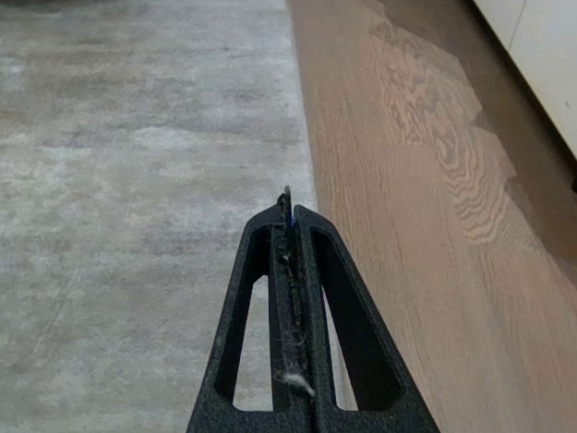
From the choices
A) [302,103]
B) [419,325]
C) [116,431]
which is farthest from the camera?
[302,103]

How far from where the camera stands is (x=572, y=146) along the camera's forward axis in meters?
1.151

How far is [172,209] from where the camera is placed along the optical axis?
112.9cm

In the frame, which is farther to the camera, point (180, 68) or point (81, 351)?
point (180, 68)

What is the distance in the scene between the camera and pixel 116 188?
115.8 centimetres

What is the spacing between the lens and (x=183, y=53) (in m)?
1.549

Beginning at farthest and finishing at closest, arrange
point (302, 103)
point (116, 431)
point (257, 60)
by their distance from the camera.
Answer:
point (257, 60)
point (302, 103)
point (116, 431)

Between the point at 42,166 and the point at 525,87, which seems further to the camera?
the point at 525,87

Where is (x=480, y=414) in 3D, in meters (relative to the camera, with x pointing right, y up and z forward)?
(0.273, -0.286, 0.864)

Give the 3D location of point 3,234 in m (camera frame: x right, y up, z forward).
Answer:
(-0.520, -0.033, 1.050)

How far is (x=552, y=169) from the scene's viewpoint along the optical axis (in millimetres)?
1296

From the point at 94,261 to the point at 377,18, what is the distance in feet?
3.705

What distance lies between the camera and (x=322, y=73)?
152.4 cm

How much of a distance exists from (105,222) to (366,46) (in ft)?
2.927

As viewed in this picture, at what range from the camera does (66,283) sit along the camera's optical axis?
0.979m

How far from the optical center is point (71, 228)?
107.4cm

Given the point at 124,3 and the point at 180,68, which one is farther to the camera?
the point at 124,3

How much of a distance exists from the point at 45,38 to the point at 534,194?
125.5 cm

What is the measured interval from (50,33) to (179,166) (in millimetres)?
677

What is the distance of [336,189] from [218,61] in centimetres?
53.9

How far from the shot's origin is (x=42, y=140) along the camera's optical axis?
4.115 ft

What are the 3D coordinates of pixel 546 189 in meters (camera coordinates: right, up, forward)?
(0.508, 0.049, 1.245)

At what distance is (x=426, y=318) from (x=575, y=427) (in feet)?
0.845
